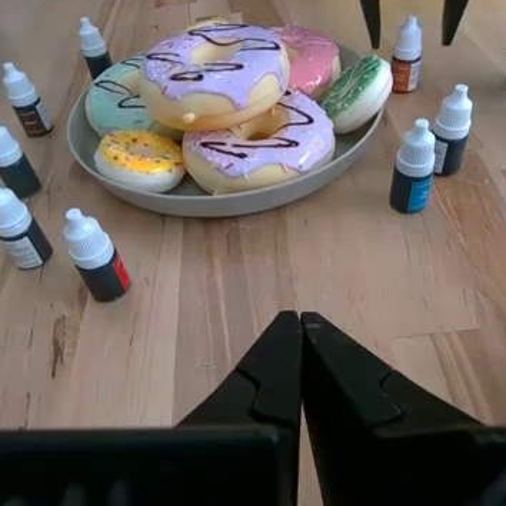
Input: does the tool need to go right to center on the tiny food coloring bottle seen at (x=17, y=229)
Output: no
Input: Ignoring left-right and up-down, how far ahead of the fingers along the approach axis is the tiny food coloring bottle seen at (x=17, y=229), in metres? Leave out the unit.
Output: 0.110
